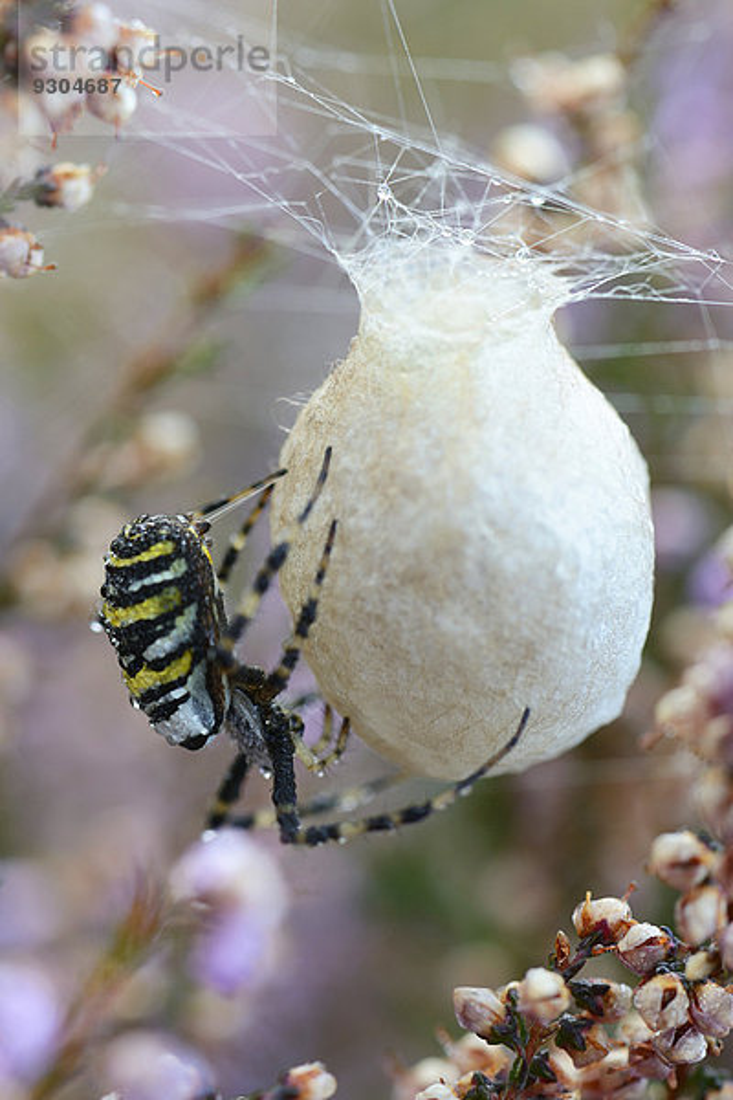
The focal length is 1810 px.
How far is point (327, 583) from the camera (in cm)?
7.6
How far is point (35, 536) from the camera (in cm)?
10.7
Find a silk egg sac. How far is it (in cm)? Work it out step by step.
Location: (466, 519)
Endpoints: (440, 241), (499, 769)
Apparent size = √((499 - 440)² + (769 - 241)²) = 531 px
Real size ≈ 2.2 cm
Depth = focal length · real size / apparent size = 1810 · 2.2 / 531 = 7.5 cm
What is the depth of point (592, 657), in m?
0.07
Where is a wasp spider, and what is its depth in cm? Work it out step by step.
Location: (209, 668)
Endpoints: (136, 521), (349, 836)
Apparent size = √((349 - 136)² + (836 - 521)²) = 380 px
Real size ≈ 1.8 cm
Depth = focal length · real size / apparent size = 1810 · 1.8 / 380 = 8.6 cm
